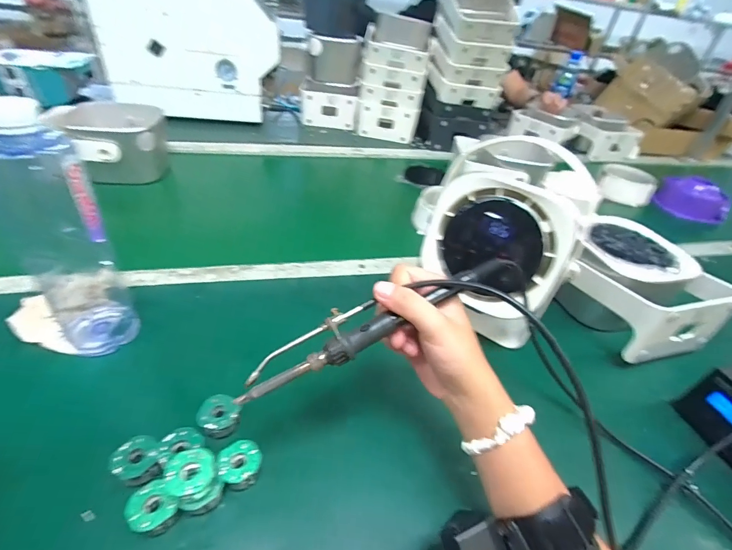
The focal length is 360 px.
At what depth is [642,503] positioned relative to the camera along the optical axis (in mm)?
335

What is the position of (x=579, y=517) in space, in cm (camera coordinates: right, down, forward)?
(13.6, 15.4, 23.2)

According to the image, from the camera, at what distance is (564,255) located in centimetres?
36.0

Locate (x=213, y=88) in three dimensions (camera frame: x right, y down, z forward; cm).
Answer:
(-35.1, -42.9, 83.8)

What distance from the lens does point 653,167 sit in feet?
4.08

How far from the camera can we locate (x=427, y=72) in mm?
889

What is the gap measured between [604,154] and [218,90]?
105.5 cm

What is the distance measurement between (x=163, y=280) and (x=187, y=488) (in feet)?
0.96

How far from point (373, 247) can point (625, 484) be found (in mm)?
934

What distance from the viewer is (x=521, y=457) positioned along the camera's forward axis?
25.5 cm

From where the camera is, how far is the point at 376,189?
112.6 centimetres

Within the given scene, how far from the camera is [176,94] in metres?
0.82

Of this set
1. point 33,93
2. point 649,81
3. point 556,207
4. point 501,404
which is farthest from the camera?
point 649,81

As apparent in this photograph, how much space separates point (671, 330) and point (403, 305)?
1.232 ft

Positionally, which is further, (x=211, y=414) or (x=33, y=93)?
(x=33, y=93)

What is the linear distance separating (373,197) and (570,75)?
86.1cm

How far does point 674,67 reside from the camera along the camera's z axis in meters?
1.14

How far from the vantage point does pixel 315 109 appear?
95.1 cm

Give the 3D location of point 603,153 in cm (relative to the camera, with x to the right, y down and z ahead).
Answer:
(68.7, -35.2, 105.7)

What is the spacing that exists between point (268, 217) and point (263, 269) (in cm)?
68.6

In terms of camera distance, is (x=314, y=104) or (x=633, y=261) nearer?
(x=633, y=261)

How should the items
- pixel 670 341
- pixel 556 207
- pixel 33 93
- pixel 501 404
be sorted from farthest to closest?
pixel 33 93, pixel 670 341, pixel 556 207, pixel 501 404

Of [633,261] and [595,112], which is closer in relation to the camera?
[633,261]
